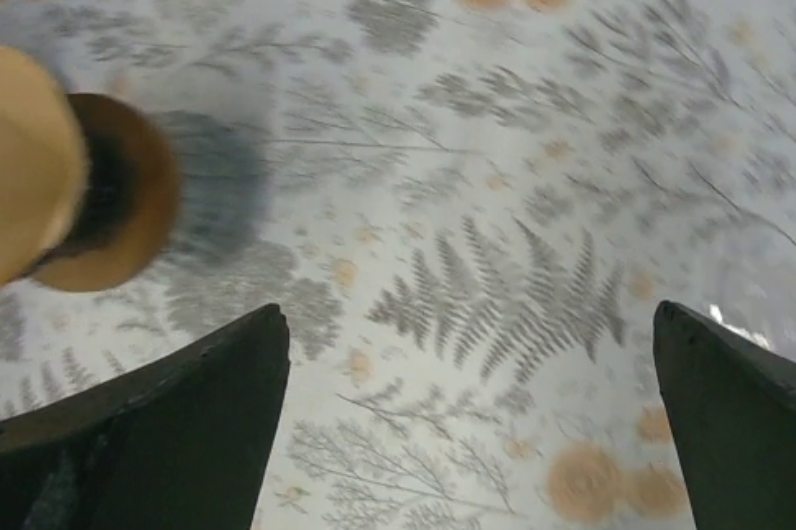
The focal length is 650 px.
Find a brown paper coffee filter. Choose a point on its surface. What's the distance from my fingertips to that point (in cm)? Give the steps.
Where the fingertips would meet: at (467, 323), depth ≈ 14.9 cm
Brown paper coffee filter: at (13, 148), depth ≈ 26.1 cm
Ahead = object depth - fingertip depth = 26.1 - 14.9 = 11.2 cm
Right of the fingertips ≈ -18.7 cm
Down from the fingertips ≈ -5.6 cm
Straight-line distance = √(ahead² + right² + down²) = √(11.2² + (-18.7)² + (-5.6)²) = 22.5 cm
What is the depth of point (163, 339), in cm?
42.2
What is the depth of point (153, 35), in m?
0.436
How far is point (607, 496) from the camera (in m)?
0.377
